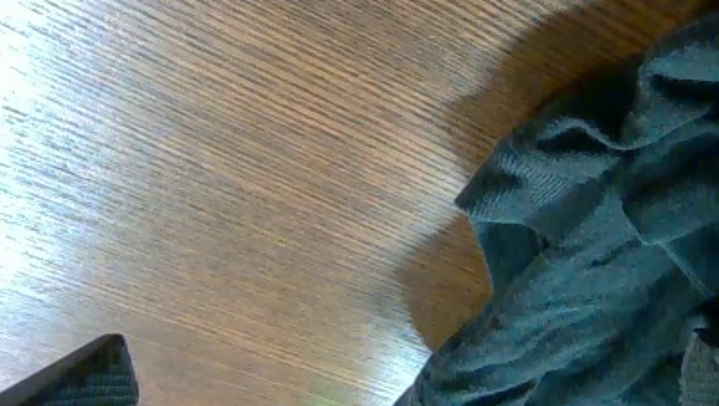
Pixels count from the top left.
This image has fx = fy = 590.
Tell me which of the spot at pixel (33, 40) and the spot at pixel (253, 349) sits nearer to the lens.
A. the spot at pixel (253, 349)
B. the spot at pixel (33, 40)
B.

How far would I have to move to get from the spot at pixel (33, 40) to the spot at pixel (521, 197) in a straight line?
A. 12 centimeters
B. 9 centimeters
A.

the spot at pixel (254, 381) or the spot at pixel (532, 370) nearer to camera
A. the spot at pixel (254, 381)
B. the spot at pixel (532, 370)
B.

The spot at pixel (521, 197) and the spot at pixel (224, 163): which one is nearer to the camera?
A. the spot at pixel (521, 197)
B. the spot at pixel (224, 163)
A.

Checking: how far is the spot at pixel (163, 221) from my camera right now?
A. 152 centimeters
B. 36 centimeters
C. 18 centimeters
D. 74 centimeters
C.

